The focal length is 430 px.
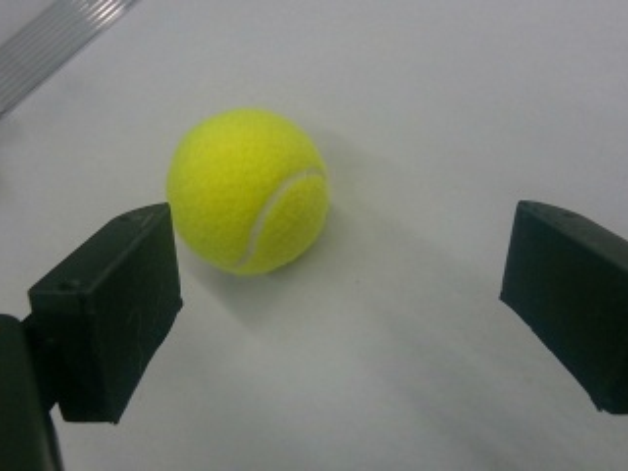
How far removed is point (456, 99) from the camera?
21.3 cm

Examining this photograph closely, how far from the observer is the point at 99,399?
0.231 ft

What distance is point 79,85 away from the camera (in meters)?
0.316

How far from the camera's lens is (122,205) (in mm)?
240

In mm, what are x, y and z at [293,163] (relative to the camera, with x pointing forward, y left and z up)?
(153, 7, 26)

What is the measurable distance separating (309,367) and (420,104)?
0.140m

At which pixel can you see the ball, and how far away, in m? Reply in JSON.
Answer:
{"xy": [248, 189], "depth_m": 0.146}

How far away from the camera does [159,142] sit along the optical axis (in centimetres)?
25.8

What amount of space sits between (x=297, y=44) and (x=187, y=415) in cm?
22.0

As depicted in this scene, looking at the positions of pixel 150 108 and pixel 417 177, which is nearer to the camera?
pixel 417 177

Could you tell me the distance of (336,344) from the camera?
6.69 inches

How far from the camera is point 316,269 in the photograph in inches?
7.39

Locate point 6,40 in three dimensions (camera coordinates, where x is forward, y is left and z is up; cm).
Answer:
(38.2, 27.9, 17.7)

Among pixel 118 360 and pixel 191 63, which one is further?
pixel 191 63

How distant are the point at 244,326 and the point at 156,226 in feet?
0.342

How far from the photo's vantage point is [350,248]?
189mm

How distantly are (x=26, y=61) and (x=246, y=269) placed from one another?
1.059 ft

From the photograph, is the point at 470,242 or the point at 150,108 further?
the point at 150,108
